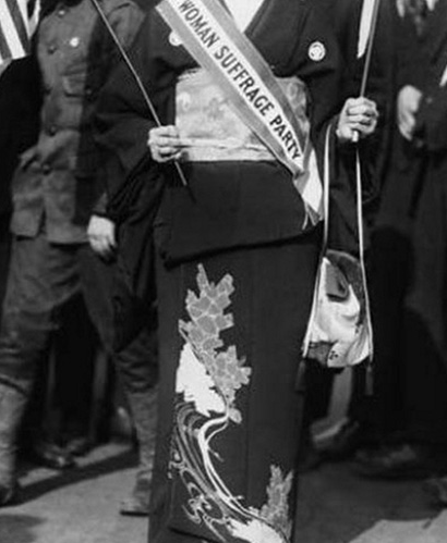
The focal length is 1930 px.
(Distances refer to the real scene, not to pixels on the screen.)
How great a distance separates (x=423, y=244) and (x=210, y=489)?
73.9 inches

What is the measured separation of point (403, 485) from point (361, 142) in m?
1.88

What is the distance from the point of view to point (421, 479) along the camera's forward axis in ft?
23.6

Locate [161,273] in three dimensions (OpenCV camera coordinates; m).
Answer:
(-0.18, 0.01, 5.73)

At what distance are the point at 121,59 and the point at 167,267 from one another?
0.68 meters

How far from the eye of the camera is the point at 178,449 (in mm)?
5609

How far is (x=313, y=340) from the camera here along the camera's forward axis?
218 inches

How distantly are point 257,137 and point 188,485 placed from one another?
3.37ft

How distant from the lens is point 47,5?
6589 millimetres

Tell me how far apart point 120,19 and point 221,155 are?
1.17 m

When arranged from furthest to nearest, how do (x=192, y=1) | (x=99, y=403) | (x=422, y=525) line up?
(x=99, y=403) → (x=422, y=525) → (x=192, y=1)

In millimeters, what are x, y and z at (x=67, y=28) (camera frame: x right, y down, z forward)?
(-531, -826, 6547)

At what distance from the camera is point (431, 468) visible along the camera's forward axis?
724cm

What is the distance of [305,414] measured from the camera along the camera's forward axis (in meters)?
7.40

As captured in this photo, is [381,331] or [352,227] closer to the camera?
[352,227]

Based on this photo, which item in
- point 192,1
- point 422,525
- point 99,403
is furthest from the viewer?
point 99,403

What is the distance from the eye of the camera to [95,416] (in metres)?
7.92

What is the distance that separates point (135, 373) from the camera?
6475mm

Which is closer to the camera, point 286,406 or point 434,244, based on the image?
point 286,406

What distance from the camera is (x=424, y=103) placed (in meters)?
6.99

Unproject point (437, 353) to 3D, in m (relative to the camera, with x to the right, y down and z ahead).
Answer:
(0.80, 0.30, 7.18)

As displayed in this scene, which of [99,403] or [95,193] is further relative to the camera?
[99,403]

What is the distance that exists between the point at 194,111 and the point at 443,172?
5.58ft
